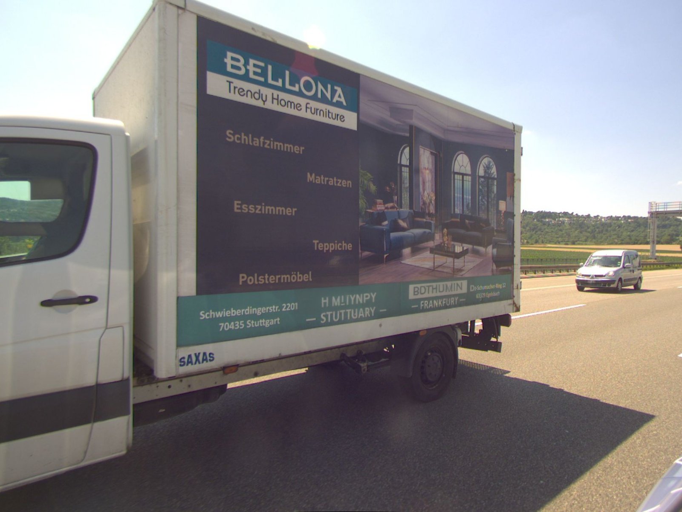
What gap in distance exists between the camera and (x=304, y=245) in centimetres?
313

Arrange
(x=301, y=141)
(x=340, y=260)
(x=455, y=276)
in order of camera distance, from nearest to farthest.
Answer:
(x=301, y=141)
(x=340, y=260)
(x=455, y=276)

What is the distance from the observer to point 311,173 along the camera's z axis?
10.4 ft

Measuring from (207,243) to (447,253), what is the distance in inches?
94.4

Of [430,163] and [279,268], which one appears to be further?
[430,163]

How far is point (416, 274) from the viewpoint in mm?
3935

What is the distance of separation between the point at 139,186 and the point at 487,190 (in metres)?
3.53

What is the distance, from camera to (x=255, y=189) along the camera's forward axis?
2.90 meters

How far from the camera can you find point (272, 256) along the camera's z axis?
2.99 meters

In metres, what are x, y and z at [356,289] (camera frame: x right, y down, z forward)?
(0.13, 0.26, 3.46)

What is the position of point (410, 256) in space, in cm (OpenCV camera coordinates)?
(64, 0, 388)

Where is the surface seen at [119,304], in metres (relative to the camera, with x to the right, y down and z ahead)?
(-1.29, 0.27, 2.50)

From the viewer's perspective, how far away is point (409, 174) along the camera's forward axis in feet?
12.6

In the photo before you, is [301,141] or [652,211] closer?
[301,141]

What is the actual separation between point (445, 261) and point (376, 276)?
0.98 metres

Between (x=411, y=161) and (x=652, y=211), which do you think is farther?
(x=652, y=211)

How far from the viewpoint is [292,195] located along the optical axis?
307 centimetres

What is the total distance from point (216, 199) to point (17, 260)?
1.29 m

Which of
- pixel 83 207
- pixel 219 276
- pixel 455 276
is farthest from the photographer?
pixel 455 276

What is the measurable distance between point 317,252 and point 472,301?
2.10 m

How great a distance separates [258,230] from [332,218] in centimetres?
65

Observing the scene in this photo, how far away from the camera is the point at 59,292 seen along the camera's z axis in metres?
2.31

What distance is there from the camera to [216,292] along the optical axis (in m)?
2.85
